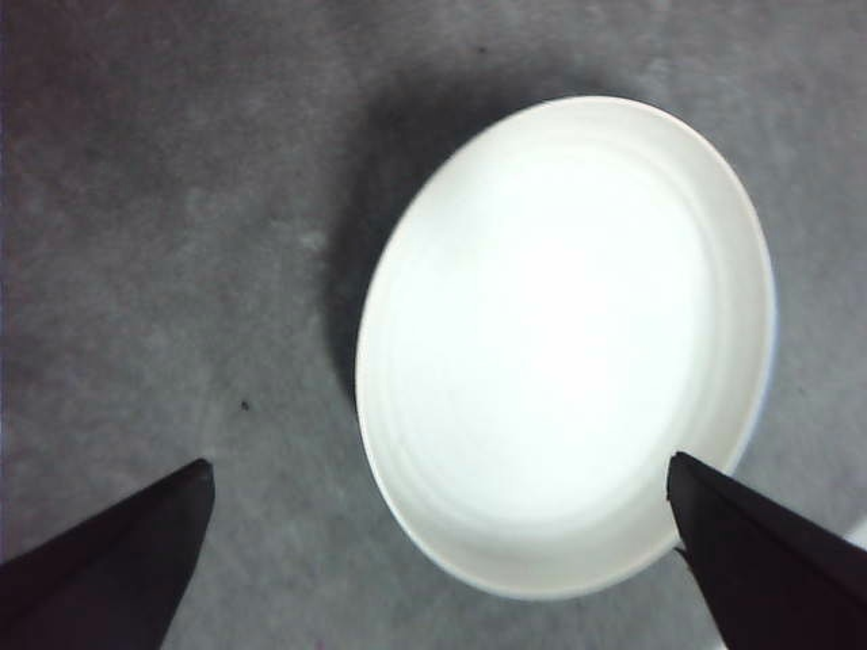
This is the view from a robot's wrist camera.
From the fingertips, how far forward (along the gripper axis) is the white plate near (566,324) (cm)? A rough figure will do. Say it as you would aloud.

fifteen centimetres

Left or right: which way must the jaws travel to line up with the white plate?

right

